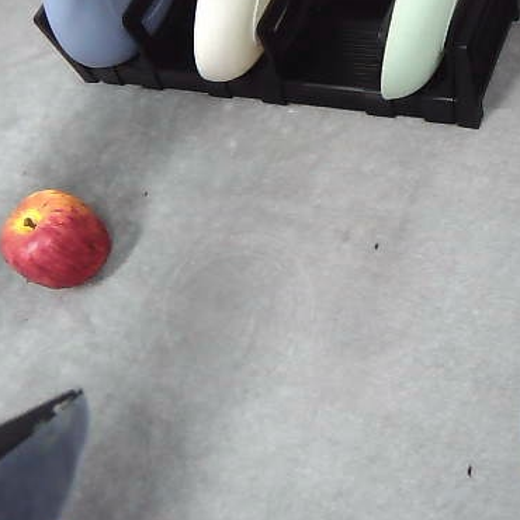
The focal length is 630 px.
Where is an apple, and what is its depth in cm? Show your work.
Position in the image: (52, 238)
Opposite edges: (14, 210), (97, 272)
Size in pixels = √((97 - 14)² + (272 - 210)²) = 104 px
Real size ≈ 7.6 cm
Depth = focal length · real size / size in pixels = 630 · 7.6 / 104 = 46.0 cm
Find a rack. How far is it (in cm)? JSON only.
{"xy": [338, 41], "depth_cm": 54.0}
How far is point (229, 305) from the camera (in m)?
0.461
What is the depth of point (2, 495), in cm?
8.2
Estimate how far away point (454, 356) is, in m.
0.395
